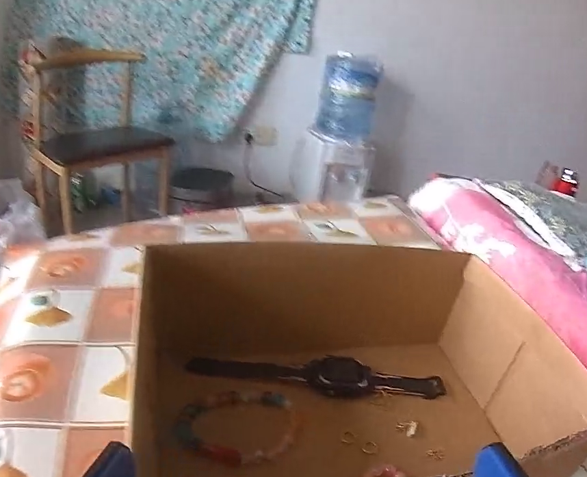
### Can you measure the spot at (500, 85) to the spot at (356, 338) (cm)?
About 215.6 cm.

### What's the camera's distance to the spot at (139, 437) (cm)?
About 17.2 cm.

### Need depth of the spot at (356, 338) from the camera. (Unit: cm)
About 36.7 cm.

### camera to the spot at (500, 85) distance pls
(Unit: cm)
About 199.1 cm.

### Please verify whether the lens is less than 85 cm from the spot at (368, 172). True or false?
False.

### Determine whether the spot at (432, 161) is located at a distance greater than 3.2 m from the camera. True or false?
False.

